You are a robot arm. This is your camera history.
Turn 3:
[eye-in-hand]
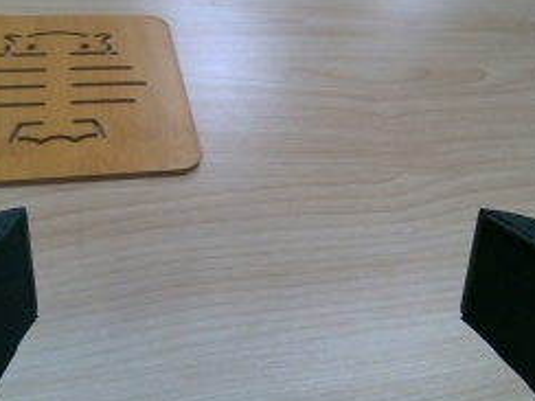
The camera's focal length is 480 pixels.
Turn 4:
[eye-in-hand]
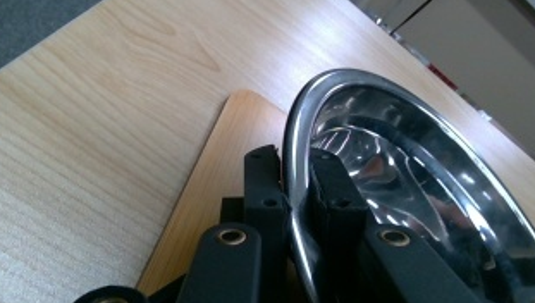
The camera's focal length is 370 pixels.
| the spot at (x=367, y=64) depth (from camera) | 28 cm |
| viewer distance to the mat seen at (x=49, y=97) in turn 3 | 24 cm |
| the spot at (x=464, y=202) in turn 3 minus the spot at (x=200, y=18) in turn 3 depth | -7 cm |
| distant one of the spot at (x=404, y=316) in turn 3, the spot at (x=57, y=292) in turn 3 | The spot at (x=404, y=316) in turn 3 |
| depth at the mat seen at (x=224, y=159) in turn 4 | 14 cm |
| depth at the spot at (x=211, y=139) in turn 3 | 25 cm |
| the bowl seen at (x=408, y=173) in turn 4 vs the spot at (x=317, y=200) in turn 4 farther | The bowl seen at (x=408, y=173) in turn 4 |
